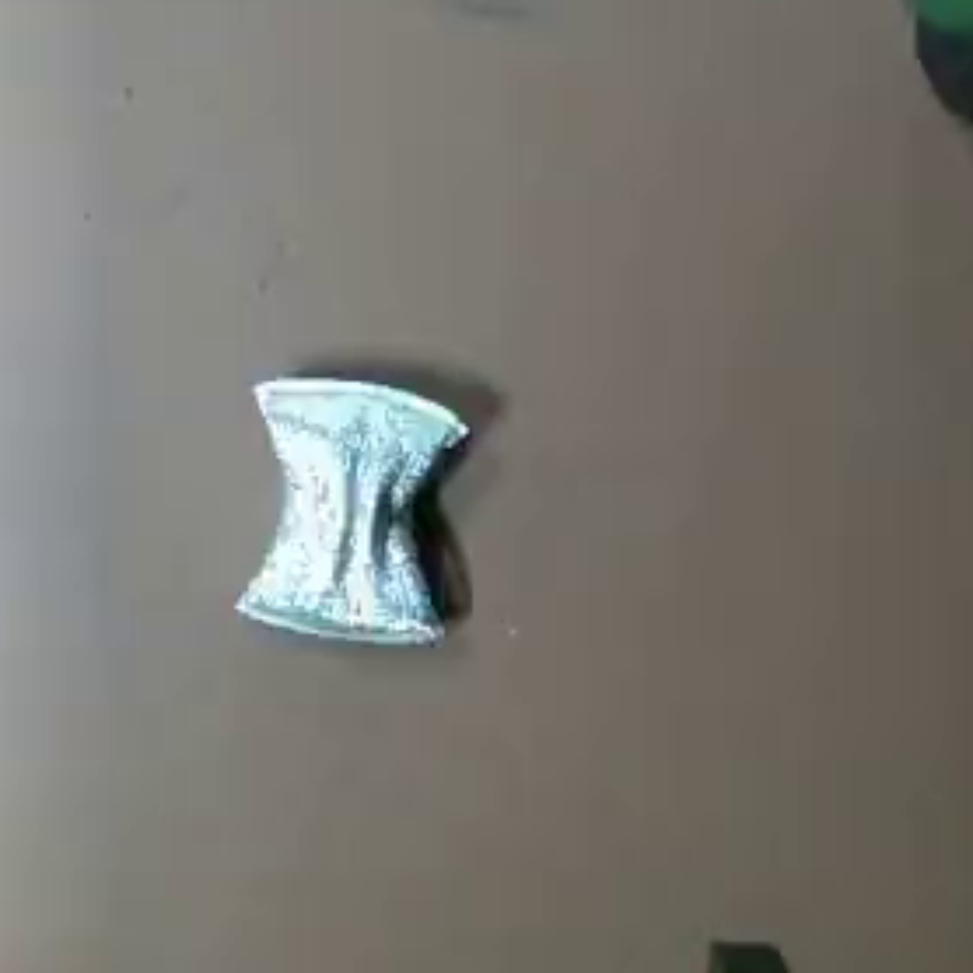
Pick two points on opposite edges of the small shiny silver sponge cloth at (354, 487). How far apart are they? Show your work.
True span ≈ 11.9 cm
Edge pixels: (339, 637), (365, 382)
Span in pixels = √((365 - 339)² + (637 - 382)²) = 256 px
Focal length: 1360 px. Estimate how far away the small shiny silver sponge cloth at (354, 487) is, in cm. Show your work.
Depth = focal length · true span / span in pixels = 1360 · 11.9 / 256 = 63.2 cm
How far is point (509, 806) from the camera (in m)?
0.65
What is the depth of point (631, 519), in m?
0.62
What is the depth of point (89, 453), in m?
0.63
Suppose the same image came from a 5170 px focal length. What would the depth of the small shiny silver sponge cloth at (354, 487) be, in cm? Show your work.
Depth = focal length · true span / span in pixels = 5170 · 11.9 / 256 = 240.3 cm
